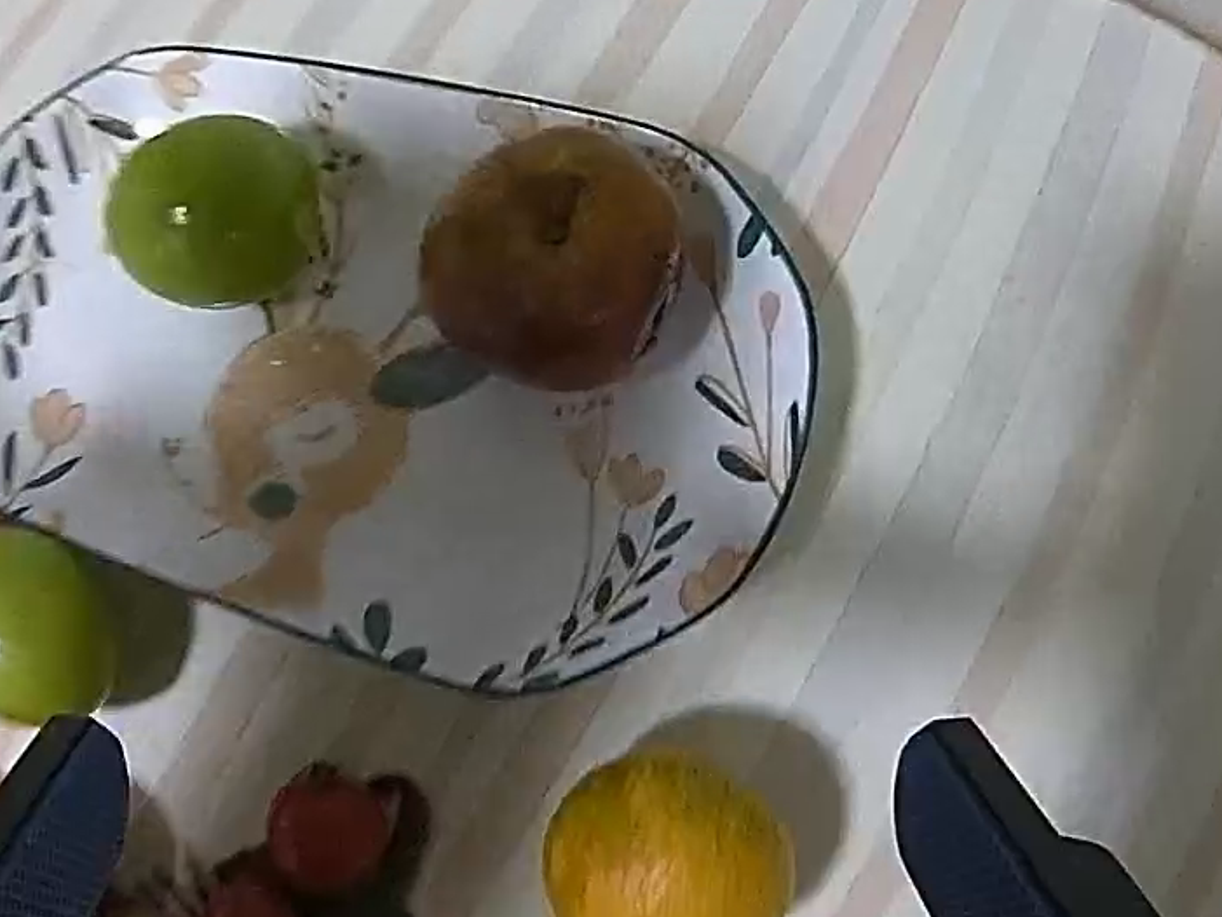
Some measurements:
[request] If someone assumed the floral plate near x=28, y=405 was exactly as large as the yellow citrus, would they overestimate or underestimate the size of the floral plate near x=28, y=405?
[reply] Underestimate
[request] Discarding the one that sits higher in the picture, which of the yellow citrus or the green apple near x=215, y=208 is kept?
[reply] The yellow citrus
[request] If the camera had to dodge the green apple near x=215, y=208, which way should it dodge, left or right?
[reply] Right
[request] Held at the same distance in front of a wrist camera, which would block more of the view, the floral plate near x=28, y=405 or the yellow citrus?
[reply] The floral plate
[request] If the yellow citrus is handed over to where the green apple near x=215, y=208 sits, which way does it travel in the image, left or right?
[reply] Left
